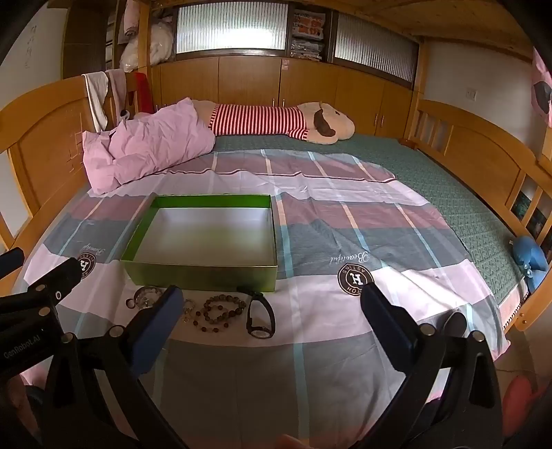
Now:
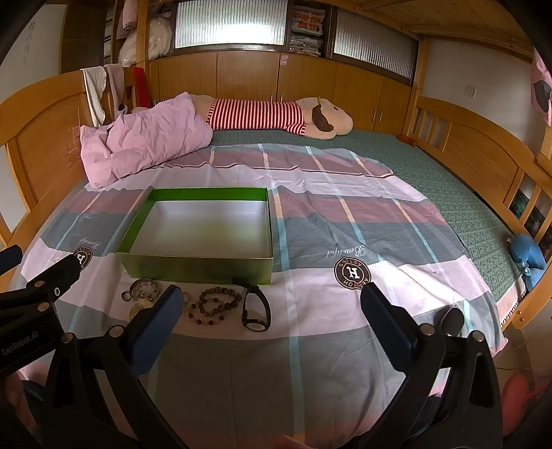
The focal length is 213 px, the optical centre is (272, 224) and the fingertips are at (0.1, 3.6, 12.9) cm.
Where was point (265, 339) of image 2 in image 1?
[270, 346]
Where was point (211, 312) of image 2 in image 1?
[216, 320]
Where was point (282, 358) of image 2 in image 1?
[287, 365]
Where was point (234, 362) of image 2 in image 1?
[239, 368]
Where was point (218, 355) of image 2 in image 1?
[224, 362]
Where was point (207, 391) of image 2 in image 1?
[213, 398]
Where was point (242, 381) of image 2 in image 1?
[247, 387]
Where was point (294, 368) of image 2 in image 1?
[299, 374]
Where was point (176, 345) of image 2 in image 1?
[181, 352]
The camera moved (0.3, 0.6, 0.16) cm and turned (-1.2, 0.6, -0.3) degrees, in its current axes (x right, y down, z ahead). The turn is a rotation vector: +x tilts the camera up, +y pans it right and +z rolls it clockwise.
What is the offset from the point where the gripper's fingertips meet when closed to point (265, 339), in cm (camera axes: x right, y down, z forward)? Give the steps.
Same point in image 1: (270, 346)
Lens distortion: too large to triangulate
Depth ≈ 28.7 cm
Right of the camera ≈ -1.1 cm
Down from the camera ≈ 17.2 cm
From the fingertips = (right, down, depth) − fingertips = (-1.1, 17.2, 28.7) − (0.1, 3.6, 12.9) = (-1.2, 13.6, 15.8) cm
Between the fingers? no
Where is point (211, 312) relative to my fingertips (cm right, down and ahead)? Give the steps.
Same point in image 1: (216, 320)
Lens distortion: too large to triangulate
Depth ≈ 30.7 cm
Right of the camera ≈ -9.7 cm
Down from the camera ≈ 14.0 cm
From the fingertips = (right, down, depth) − fingertips = (-9.7, 14.0, 30.7) − (0.1, 3.6, 12.9) = (-9.8, 10.4, 17.8) cm
Between the fingers? no
